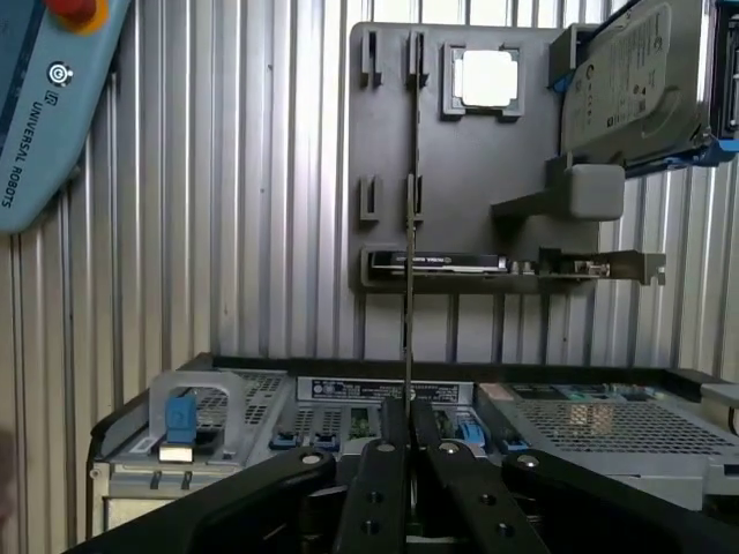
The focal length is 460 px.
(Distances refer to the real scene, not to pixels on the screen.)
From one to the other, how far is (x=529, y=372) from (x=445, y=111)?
0.722ft

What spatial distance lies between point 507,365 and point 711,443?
142mm

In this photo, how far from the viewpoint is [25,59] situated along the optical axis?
0.315 metres

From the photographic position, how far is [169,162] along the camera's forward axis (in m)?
0.365

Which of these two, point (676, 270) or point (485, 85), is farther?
point (676, 270)

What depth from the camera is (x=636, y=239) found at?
0.388 meters

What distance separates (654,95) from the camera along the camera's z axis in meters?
0.258

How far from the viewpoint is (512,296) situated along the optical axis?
0.385 m

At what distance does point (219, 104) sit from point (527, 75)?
9.82 inches

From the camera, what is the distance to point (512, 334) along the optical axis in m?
0.388

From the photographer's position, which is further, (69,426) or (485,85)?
(69,426)

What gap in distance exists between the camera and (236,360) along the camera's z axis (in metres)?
0.373

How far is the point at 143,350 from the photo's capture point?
372 mm

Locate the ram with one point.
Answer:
(410, 290)

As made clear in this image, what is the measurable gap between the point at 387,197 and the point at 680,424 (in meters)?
0.258

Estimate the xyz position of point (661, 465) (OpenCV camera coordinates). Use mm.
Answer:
(151, 94, 231)

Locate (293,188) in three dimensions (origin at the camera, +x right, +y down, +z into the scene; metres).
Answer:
(-0.061, -0.076, 0.370)
